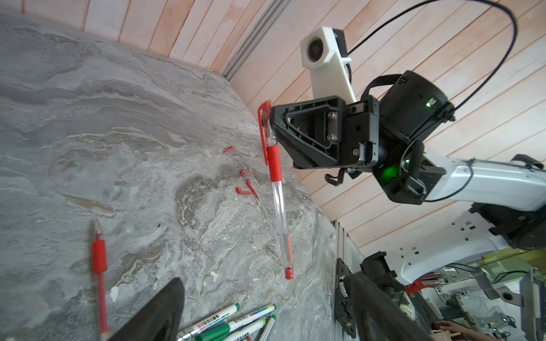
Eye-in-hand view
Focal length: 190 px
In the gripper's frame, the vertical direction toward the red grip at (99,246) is down.
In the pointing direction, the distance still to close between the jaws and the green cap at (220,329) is 6.5 cm.
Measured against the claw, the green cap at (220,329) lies left.
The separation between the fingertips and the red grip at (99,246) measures 19.5 cm.
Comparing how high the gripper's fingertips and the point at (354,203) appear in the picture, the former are lower.
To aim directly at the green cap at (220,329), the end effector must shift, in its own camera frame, down.
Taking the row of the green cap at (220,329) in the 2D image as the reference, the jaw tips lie above it.
